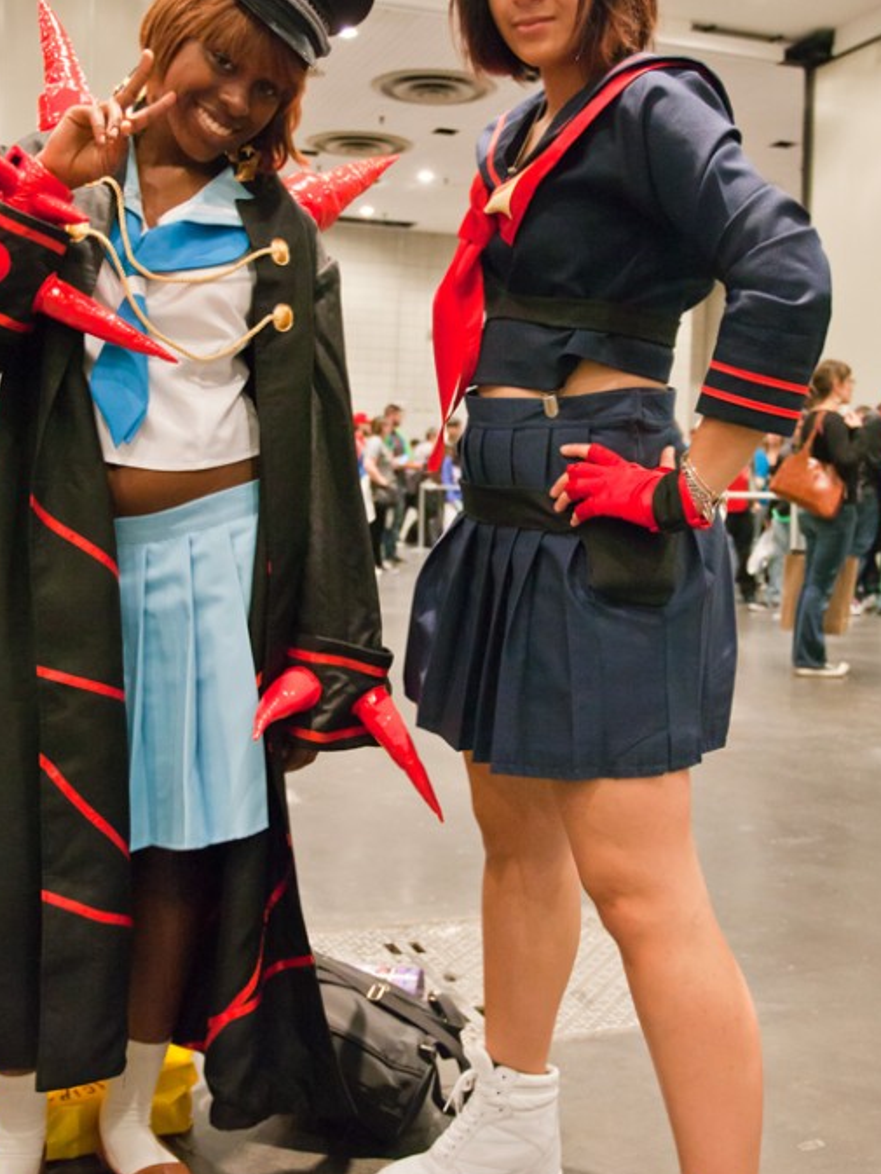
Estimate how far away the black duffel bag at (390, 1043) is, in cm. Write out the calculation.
Endpoints: (385, 976), (385, 1155)
Physical span ≈ 27.2 cm
Apparent span = 1155 - 976 = 179 px
Focal length ≈ 1300 px
Depth = focal length · physical span / apparent span = 1300 · 27.2 / 179 = 197.5 cm
